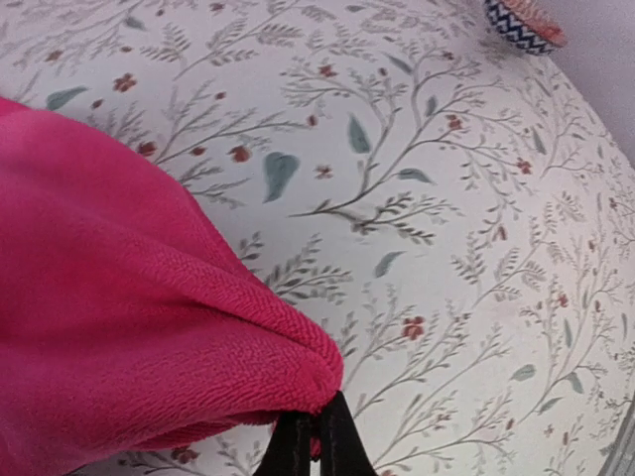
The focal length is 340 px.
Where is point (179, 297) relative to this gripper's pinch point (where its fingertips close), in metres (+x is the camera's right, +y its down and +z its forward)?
(-0.050, -0.028, 0.022)

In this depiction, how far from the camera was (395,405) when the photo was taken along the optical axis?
15.9 cm

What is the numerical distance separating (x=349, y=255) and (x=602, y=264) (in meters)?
0.260

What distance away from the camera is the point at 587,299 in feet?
0.717

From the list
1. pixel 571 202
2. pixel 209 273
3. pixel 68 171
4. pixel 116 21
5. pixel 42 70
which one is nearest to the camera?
pixel 209 273

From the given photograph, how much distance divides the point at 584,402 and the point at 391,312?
0.643 ft

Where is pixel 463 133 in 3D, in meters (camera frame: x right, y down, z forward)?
(0.116, -0.078, 0.239)

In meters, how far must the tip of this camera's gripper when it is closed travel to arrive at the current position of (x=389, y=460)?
0.095

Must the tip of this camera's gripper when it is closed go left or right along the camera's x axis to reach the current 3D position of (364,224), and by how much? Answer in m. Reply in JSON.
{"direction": "right", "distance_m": 0.028}

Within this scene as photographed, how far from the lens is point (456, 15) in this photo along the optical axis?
0.316 m

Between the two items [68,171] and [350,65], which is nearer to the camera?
[68,171]

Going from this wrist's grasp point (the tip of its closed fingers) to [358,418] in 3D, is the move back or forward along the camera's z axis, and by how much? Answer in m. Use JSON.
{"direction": "forward", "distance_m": 0.059}

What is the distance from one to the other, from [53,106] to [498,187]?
1.060 ft

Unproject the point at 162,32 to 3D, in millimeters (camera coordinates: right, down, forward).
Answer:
(-116, -153, 208)

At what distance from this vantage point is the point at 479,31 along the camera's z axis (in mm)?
316

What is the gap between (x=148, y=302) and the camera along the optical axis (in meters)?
0.116

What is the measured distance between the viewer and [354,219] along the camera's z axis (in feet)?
0.622

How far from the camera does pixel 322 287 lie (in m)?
0.172

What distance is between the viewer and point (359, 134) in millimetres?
212

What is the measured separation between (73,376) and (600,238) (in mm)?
401

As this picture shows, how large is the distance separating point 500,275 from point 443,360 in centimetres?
7.4

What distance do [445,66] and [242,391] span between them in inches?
11.82

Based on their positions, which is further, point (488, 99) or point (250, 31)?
point (488, 99)

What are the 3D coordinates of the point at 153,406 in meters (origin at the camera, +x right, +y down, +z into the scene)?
(-0.047, 0.051, 0.083)

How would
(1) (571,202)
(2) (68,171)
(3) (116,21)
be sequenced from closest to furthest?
(2) (68,171)
(3) (116,21)
(1) (571,202)

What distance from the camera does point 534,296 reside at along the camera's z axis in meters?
0.204

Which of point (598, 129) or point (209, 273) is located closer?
point (209, 273)
